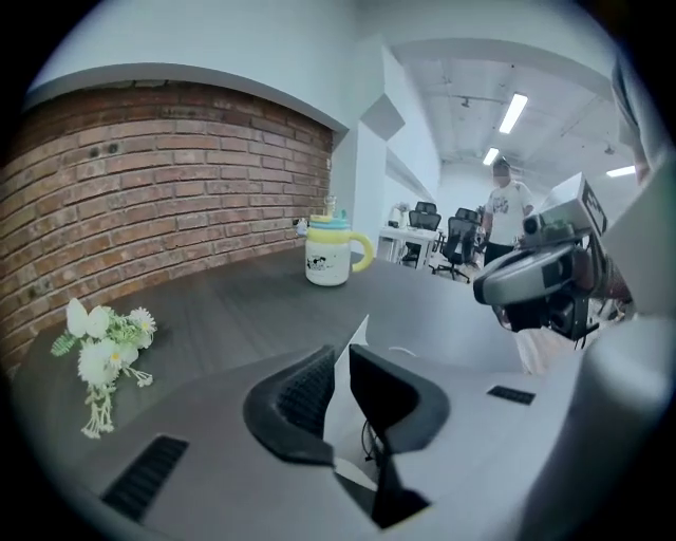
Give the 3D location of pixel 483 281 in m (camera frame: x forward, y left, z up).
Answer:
(0.101, -0.115, -0.010)

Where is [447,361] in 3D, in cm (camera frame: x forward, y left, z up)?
(19.6, -16.6, -14.2)

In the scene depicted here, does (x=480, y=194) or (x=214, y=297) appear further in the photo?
(x=480, y=194)

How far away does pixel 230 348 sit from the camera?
0.643 ft

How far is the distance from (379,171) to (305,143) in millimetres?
562

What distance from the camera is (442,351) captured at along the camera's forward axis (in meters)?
0.216

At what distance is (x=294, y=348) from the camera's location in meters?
0.216

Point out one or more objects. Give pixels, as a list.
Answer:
- person (510,218)

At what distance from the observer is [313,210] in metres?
0.896

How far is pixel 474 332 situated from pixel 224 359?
0.439 m

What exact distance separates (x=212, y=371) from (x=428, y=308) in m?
0.411

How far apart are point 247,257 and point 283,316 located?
51.2 cm

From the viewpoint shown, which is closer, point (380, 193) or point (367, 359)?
point (367, 359)

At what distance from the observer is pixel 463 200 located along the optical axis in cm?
368.0

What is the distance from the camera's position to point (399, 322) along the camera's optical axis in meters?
0.283

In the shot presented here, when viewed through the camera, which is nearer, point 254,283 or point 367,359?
point 367,359

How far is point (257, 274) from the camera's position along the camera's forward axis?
16.82 inches

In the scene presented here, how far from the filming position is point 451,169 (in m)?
3.641
